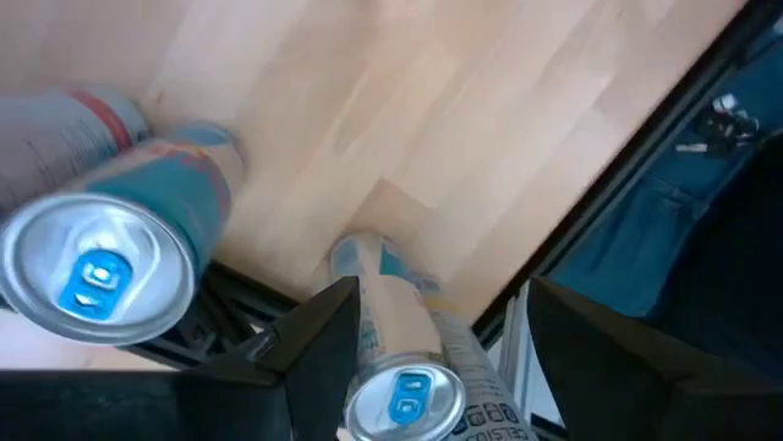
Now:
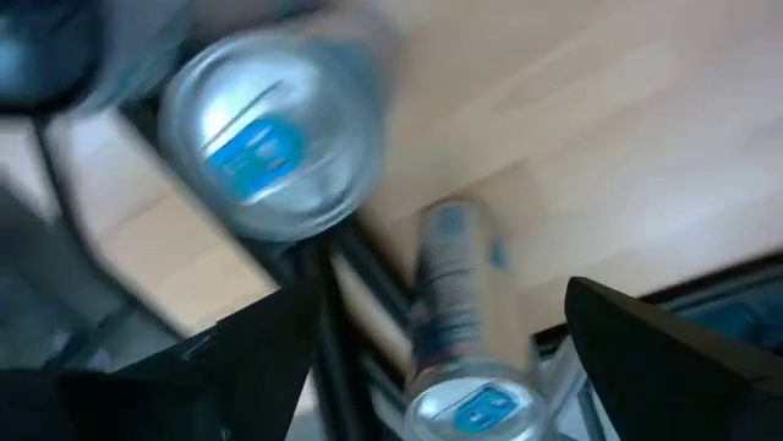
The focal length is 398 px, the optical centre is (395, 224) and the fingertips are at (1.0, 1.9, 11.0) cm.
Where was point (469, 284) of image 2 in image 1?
[367, 298]
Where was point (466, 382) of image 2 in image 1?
[382, 377]
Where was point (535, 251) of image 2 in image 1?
[436, 245]
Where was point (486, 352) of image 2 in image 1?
[387, 349]
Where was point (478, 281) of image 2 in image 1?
[374, 292]
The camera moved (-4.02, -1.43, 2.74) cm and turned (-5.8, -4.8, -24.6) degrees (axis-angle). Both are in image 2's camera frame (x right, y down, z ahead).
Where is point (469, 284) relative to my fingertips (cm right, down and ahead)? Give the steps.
Same point in image 1: (367, 298)
Lens distortion: small
With the camera's turn undone = (367, 298) rotated by (5.8, 4.8, 24.6) degrees = (380, 247)
Shift in x = 380 - 469 = -89 px
Pixels from centre = 380 - 395 = -15 px
Depth = (focal length * move right - pixels from centre * move ahead) / shift = (398 * (-4.02) - (-15) * 2.74) / (-89) = (-1599.96 - (-41.1)) / (-89) = -1558.86 / (-89) = 17.5 cm
Right of the camera = (x - centre x) * depth / focal length = (469 - 395) * 17.5 / 398 = 3.3 cm
Down from the camera = (y - centre y) * depth / focal length = (284 - 224) * 17.5 / 398 = 2.6 cm
Offset = (right, down, depth) - fingertips = (3.3, 2.6, 17.5) - (1.0, 1.9, 11.0) = (2.3, 0.7, 6.5) cm
If I closed now, would that point be between the fingertips? no
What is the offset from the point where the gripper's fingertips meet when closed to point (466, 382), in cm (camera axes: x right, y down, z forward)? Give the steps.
Same point in image 1: (382, 377)
Lens distortion: small
With the camera's turn undone = (382, 377) rotated by (5.8, 4.8, 24.6) degrees = (362, 321)
Shift in x = 362 - 466 = -104 px
Pixels from centre = 362 - 395 = -33 px
Depth = (focal length * move right - pixels from centre * move ahead) / shift = (398 * (-4.02) - (-33) * 2.74) / (-104) = (-1599.96 - (-90.42)) / (-104) = -1509.54 / (-104) = 14.5 cm
Right of the camera = (x - centre x) * depth / focal length = (466 - 395) * 14.5 / 398 = 2.6 cm
Down from the camera = (y - centre y) * depth / focal length = (382 - 224) * 14.5 / 398 = 5.8 cm
Offset = (right, down, depth) - fingertips = (2.6, 5.8, 14.5) - (1.0, 1.9, 11.0) = (1.6, 3.9, 3.5) cm
If I closed now, would that point be between the fingertips? no
